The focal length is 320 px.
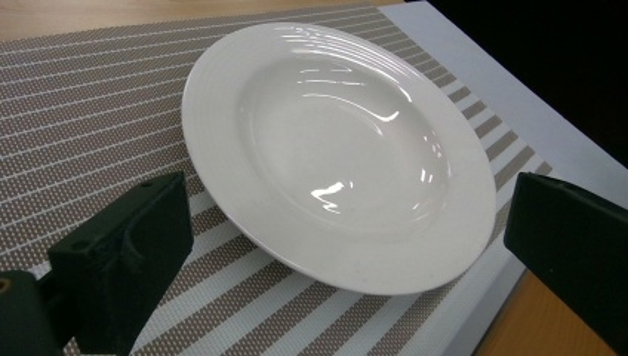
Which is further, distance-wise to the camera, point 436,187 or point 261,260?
point 436,187

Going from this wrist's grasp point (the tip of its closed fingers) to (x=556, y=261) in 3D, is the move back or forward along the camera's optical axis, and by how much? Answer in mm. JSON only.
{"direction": "back", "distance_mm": 34}

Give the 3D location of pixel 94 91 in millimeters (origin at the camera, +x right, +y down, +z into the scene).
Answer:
(-140, -55, 203)

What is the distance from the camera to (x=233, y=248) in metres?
0.177

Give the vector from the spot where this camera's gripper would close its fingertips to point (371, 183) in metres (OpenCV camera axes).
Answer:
(0.031, 0.002, 0.118)

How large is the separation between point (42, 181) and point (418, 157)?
235 millimetres

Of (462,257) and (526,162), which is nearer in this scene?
(462,257)

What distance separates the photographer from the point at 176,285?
0.517ft

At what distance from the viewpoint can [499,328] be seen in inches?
7.83

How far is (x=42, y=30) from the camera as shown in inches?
9.35

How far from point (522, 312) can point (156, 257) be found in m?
0.234

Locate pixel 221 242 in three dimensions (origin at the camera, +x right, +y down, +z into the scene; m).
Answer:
(-0.051, 0.035, 0.177)

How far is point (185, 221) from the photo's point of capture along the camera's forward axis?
8.5cm

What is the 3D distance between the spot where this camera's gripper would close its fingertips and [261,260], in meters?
0.089

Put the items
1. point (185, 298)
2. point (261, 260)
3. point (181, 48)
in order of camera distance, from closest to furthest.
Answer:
1. point (185, 298)
2. point (261, 260)
3. point (181, 48)

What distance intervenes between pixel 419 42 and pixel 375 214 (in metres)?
0.277

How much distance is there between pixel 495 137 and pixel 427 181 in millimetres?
147

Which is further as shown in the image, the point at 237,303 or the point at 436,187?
the point at 436,187

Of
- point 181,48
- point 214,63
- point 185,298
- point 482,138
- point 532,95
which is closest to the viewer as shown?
point 185,298

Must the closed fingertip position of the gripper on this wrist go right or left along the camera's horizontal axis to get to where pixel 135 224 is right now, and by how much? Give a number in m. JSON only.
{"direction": "left", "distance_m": 0.046}

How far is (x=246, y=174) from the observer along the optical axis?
0.562 feet

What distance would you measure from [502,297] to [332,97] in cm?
19.1

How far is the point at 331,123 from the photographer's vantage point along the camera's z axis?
0.817 ft

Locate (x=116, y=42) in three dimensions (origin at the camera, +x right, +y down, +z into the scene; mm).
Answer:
(-144, -99, 232)

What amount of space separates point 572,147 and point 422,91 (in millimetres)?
232

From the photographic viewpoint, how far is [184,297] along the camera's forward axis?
156 mm

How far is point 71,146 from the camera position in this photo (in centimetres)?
17.9
